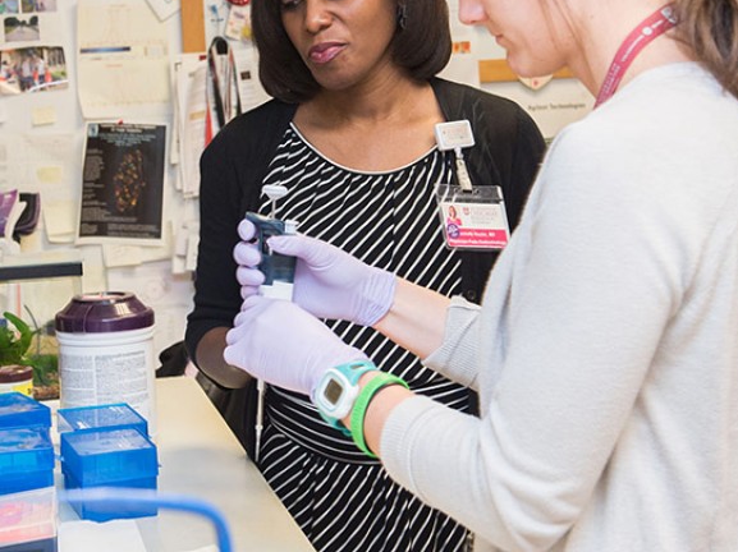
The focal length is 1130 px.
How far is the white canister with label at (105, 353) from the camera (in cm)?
132.6
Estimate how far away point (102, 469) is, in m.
1.170
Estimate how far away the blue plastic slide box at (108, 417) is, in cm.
127.2
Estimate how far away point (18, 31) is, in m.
2.877
